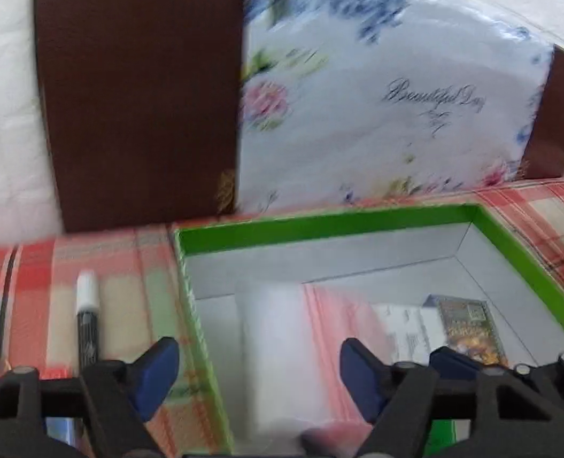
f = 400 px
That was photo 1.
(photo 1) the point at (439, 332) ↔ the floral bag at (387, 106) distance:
24 cm
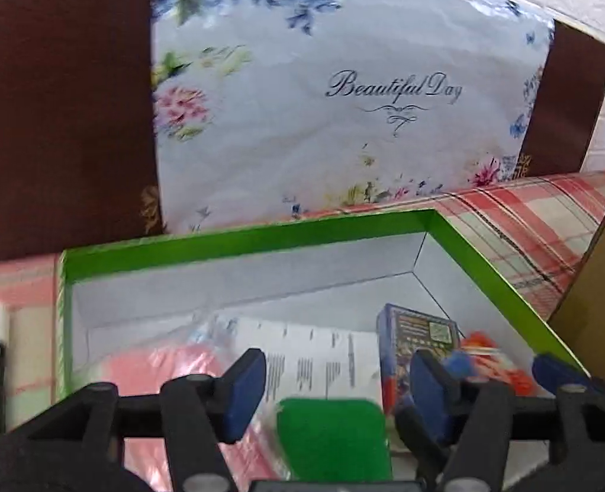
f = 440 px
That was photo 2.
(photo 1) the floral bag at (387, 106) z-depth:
40 cm
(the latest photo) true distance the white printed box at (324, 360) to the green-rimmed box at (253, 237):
9 cm
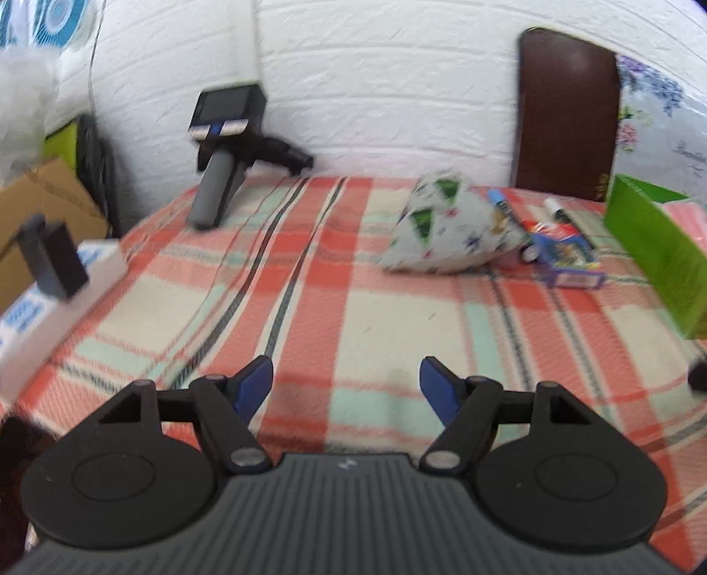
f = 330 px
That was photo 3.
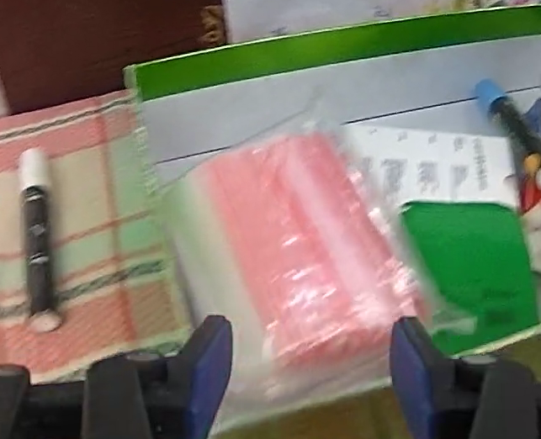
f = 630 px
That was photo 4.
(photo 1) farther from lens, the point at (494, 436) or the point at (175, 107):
The point at (175, 107)
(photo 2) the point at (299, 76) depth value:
36 cm
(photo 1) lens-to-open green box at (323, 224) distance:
29 cm
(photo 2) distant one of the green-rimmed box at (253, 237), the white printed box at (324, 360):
The green-rimmed box
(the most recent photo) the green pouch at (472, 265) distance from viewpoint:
26 cm
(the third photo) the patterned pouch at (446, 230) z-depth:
23 cm
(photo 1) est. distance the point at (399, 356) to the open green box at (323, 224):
11 cm
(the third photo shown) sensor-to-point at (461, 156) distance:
43 cm
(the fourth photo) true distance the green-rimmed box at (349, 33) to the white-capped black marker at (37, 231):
20 cm
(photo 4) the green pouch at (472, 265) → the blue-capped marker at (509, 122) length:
12 cm
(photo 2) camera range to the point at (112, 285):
26 cm
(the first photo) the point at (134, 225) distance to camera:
36 cm
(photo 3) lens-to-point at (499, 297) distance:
22 cm
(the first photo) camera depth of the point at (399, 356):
23 cm
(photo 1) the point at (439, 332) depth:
25 cm
